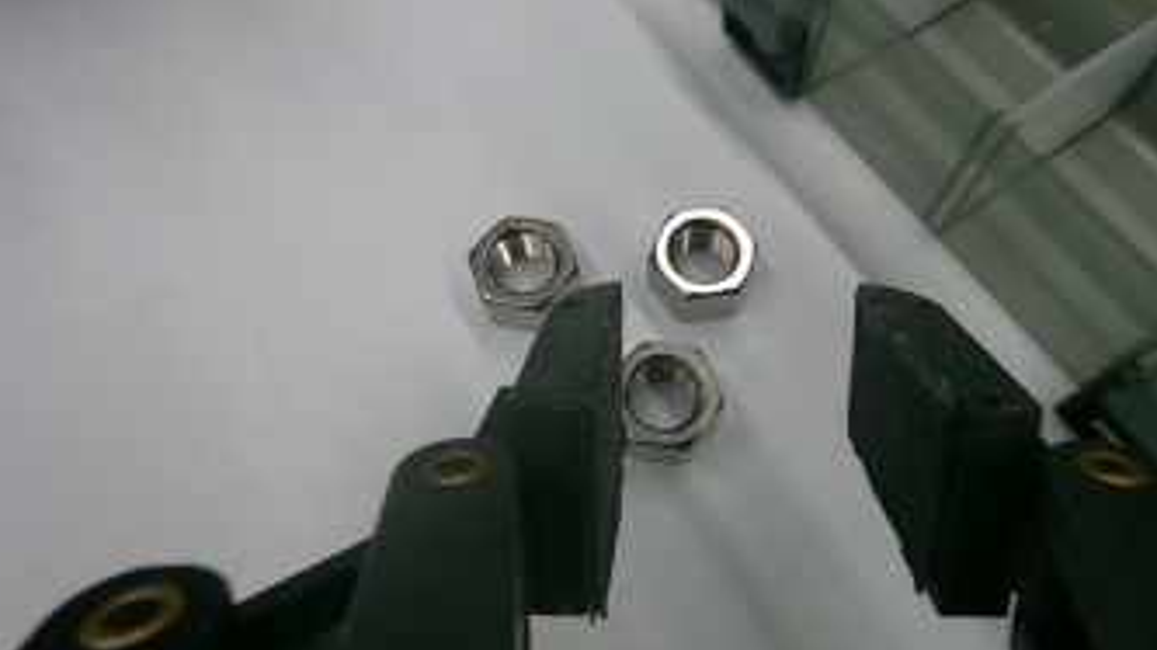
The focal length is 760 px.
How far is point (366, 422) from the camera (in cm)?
15.3
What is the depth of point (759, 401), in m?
0.158
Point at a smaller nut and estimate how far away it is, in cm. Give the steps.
Location: (522, 290)
Edges: (477, 288), (576, 255)
Size in the image = √((576 - 477)² + (288 - 255)²) = 104 px
Real size ≈ 2.1 cm
Depth = focal length · real size / size in the image = 760 · 2.1 / 104 = 15.3 cm
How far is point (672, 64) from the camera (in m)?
0.195
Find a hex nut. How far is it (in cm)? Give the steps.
Location: (700, 231)
Edges: (703, 210), (703, 318)
Size in the image = 318 - 210 = 108 px
Real size ≈ 2.3 cm
Depth = focal length · real size / size in the image = 760 · 2.3 / 108 = 16.2 cm
